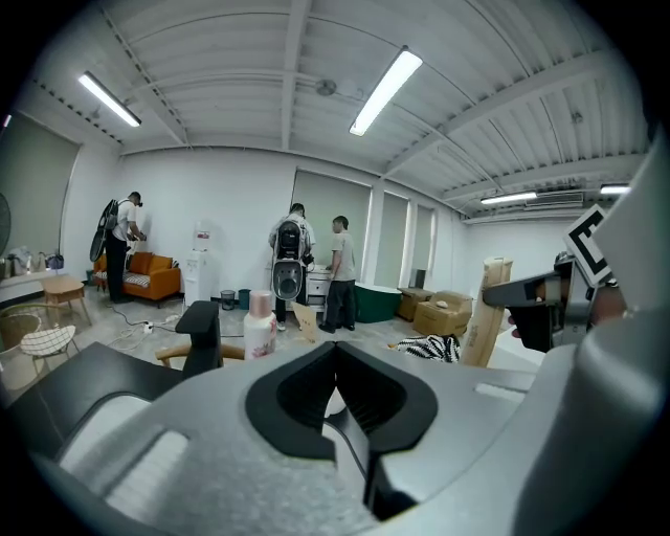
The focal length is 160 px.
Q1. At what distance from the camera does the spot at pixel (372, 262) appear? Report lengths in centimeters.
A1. That's 318 cm.

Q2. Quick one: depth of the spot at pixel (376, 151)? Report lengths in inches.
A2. Roughly 95 in.

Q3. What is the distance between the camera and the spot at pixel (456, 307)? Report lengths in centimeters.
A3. That's 204 cm.

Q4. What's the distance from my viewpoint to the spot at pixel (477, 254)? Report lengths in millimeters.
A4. The spot at pixel (477, 254) sits about 3629 mm away.

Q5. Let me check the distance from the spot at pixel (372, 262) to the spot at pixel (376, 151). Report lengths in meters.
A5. I get 2.12 m.

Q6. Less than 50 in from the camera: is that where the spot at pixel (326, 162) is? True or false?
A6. false

